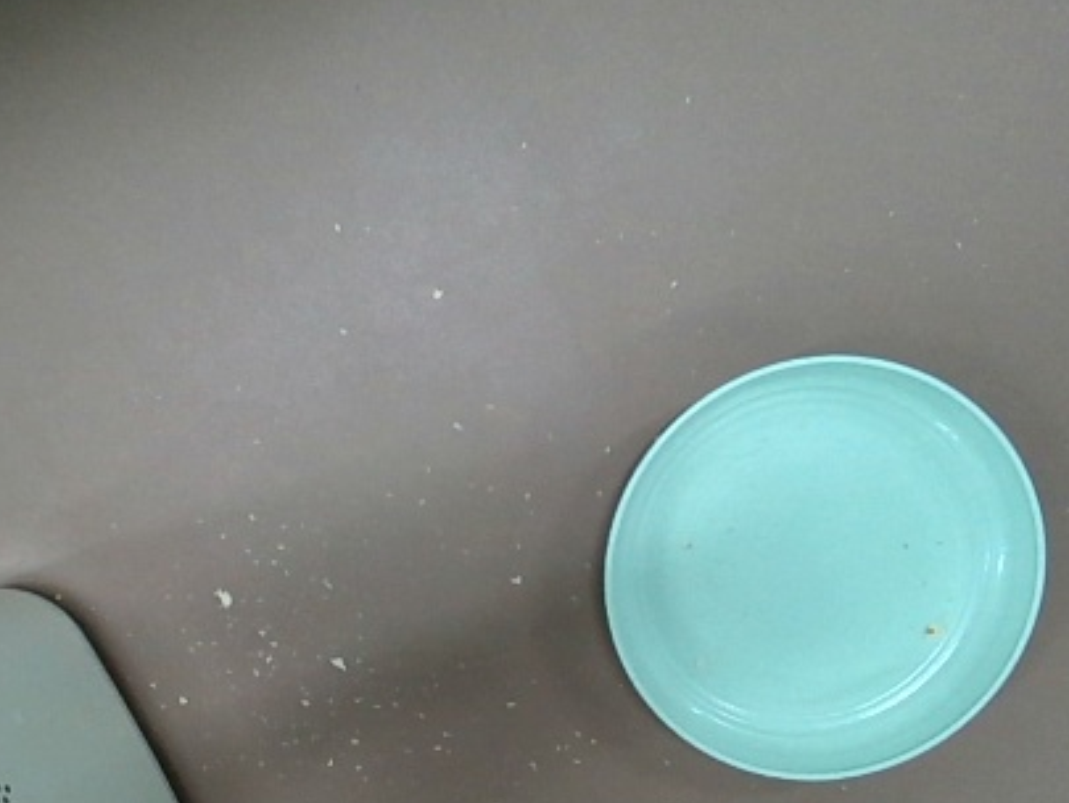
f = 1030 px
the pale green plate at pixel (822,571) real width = 20.0 cm.
